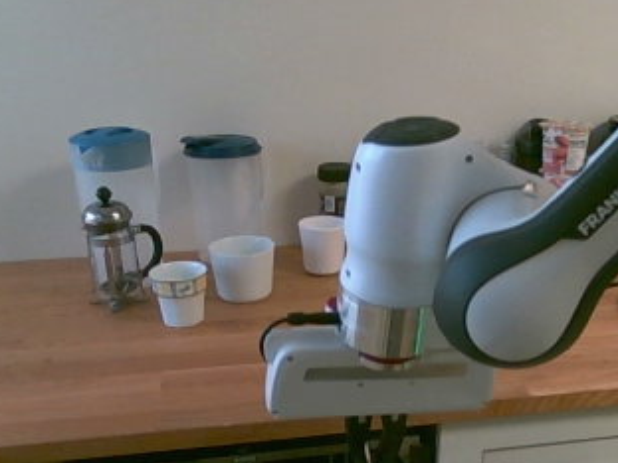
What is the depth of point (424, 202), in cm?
57.1
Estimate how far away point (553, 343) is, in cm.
51.7
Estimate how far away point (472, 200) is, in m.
0.588
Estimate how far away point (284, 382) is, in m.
0.666
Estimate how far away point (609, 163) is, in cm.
47.2
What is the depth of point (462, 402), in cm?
71.0
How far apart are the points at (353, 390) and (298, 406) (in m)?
0.049
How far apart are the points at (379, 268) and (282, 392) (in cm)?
14.6
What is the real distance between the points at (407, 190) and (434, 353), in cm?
15.5
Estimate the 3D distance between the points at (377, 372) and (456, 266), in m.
0.188
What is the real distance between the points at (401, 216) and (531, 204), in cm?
9.3
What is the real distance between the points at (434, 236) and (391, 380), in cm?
15.0
